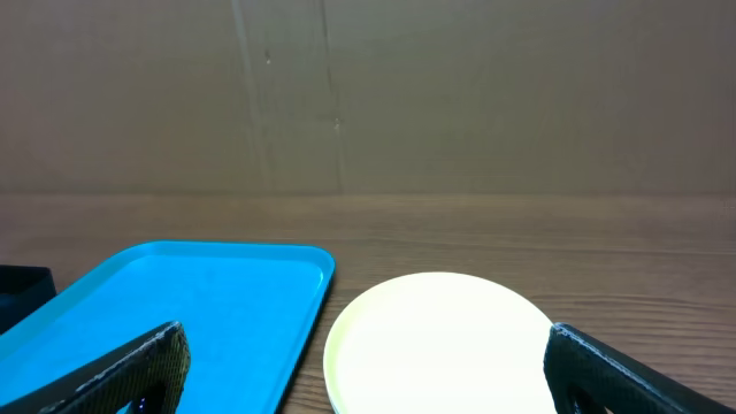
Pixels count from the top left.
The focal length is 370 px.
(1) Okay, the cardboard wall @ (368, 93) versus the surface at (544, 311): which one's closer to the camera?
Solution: That would be the surface at (544, 311).
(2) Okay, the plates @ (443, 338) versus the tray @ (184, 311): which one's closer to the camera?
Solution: That would be the plates.
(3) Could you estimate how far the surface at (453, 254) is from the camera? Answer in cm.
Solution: It's roughly 45.7 centimeters from the lens.
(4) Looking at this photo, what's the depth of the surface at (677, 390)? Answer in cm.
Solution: It's 6.1 centimeters away.
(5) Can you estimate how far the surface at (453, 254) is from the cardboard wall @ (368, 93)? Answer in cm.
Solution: Straight line: 28.2 centimeters.
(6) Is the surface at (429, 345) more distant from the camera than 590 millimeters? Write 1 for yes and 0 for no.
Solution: 0
